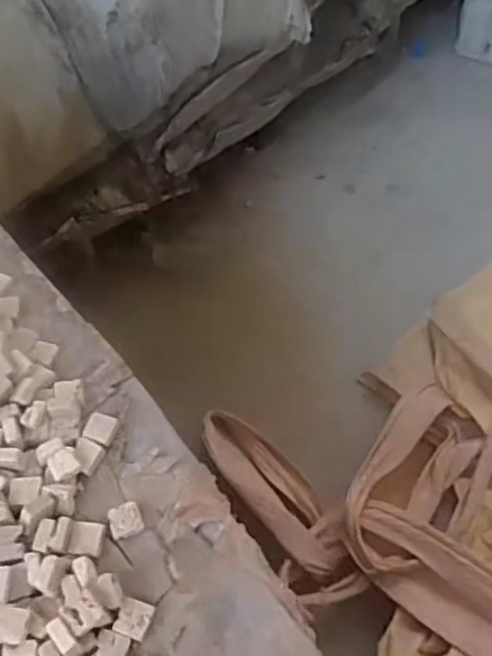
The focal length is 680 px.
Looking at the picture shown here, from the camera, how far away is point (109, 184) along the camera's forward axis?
3.053 ft

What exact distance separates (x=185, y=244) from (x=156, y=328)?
139 millimetres

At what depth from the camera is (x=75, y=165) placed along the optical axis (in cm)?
87.0

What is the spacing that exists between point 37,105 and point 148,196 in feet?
0.79

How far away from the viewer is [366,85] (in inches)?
48.40

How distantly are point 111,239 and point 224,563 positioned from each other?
0.80 metres

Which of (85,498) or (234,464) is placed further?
(234,464)

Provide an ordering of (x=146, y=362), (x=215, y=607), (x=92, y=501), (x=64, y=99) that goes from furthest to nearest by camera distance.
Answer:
(x=146, y=362)
(x=64, y=99)
(x=92, y=501)
(x=215, y=607)

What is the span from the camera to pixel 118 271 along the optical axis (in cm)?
99.2

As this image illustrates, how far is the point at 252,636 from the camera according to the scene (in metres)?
0.30

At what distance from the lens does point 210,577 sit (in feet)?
1.04

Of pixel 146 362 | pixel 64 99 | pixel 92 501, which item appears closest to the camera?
pixel 92 501

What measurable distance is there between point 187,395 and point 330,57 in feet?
1.97

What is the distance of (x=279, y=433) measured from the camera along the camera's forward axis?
3.177 feet

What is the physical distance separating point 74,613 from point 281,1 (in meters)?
0.87

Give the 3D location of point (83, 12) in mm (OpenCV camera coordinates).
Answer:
(-192, -367, 797)

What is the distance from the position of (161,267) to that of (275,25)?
14.53 inches

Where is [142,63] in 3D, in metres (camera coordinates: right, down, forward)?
(-0.130, -0.324, 0.842)

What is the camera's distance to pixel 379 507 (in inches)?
31.09

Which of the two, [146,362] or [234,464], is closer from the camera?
[234,464]

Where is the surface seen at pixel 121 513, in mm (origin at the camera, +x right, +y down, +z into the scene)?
(-61, 91, 327)

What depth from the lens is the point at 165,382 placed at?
0.99 metres

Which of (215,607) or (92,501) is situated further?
(92,501)
